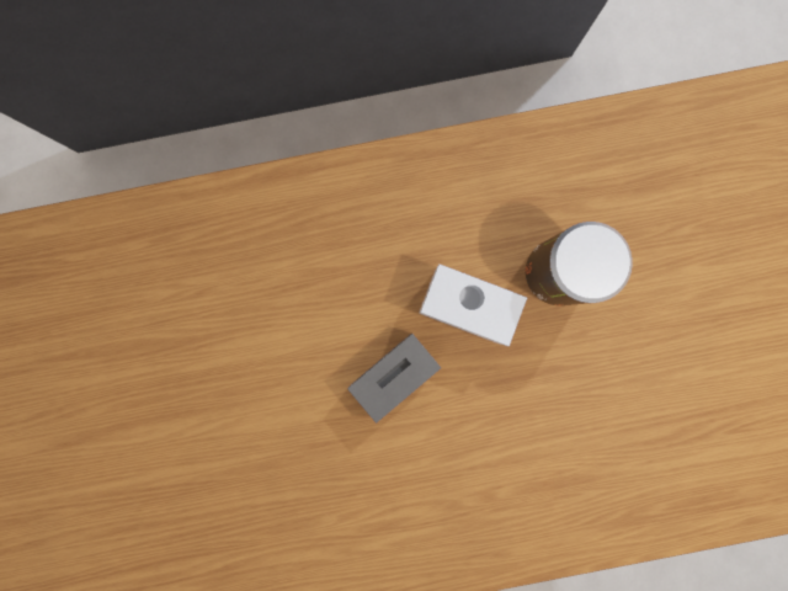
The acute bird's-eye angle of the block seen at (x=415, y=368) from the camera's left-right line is 40°.
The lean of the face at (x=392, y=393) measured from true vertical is 89°.
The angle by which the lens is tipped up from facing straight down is 3°.
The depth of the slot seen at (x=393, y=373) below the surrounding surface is 1.0 centimeters.
